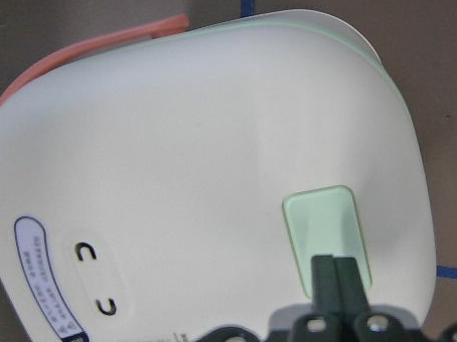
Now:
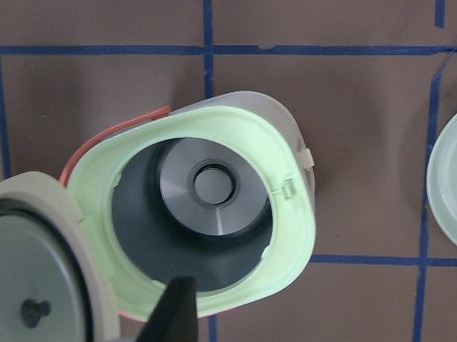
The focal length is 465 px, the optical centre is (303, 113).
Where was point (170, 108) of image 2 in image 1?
[187, 29]
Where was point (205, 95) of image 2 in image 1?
[241, 11]
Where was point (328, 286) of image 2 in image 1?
hidden
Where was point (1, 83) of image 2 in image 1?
out of view
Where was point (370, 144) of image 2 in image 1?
out of view
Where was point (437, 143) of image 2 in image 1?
out of view
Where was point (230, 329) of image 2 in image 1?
hidden
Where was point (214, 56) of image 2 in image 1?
out of view
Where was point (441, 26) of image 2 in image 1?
out of view
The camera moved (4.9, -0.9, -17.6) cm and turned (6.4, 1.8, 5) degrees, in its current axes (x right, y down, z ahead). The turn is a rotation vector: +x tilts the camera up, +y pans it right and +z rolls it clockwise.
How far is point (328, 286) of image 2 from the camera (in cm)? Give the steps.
Same point in image 1: hidden, so can't triangulate
Depth ≈ 54.5 cm
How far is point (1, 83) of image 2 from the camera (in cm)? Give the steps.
Same point in image 1: out of view, so can't triangulate
Depth ≈ 52.5 cm
